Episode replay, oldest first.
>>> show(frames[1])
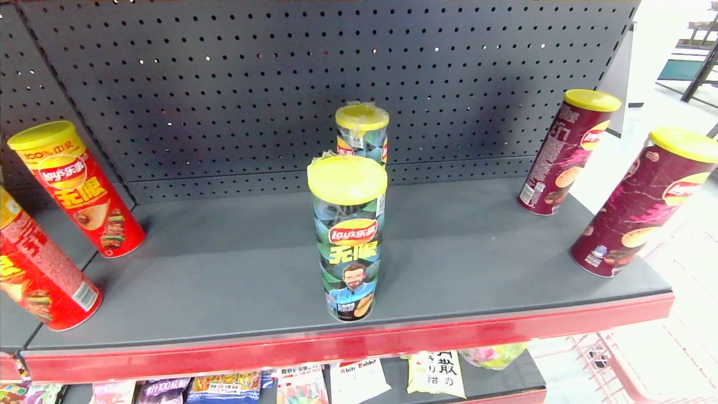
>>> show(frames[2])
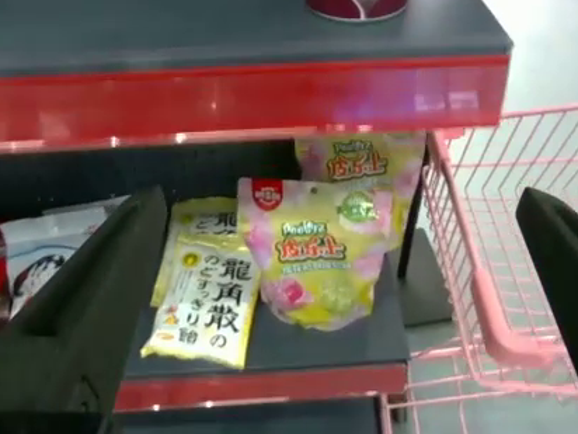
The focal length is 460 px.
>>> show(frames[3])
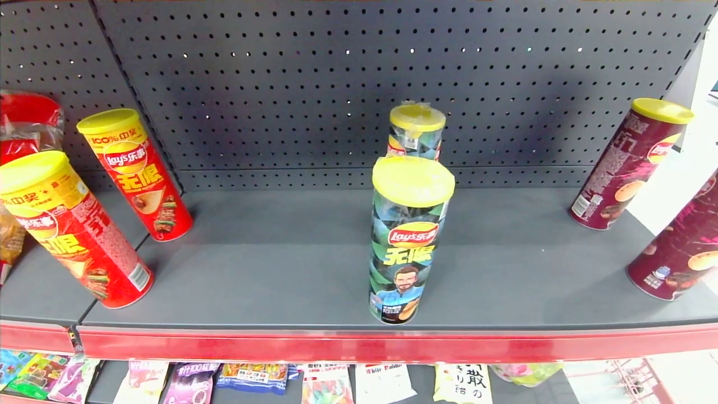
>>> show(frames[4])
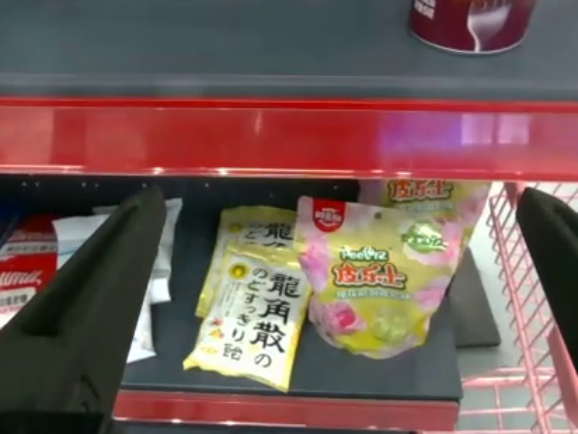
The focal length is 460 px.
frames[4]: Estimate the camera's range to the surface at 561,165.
About 9.1 in from the camera.
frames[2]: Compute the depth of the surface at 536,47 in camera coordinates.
About 87.0 in.
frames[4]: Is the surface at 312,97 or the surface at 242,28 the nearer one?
The closer one is the surface at 312,97.
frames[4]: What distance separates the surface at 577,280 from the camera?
3.8 in, roughly.
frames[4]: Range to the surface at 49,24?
11.6 in or so.
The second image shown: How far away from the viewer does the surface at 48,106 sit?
Roughly 10.1 in.
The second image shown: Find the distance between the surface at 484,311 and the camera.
15.2 in, roughly.
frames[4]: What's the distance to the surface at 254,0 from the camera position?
Depth: 11.9 in.
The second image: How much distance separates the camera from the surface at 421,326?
Its depth is about 44.7 in.
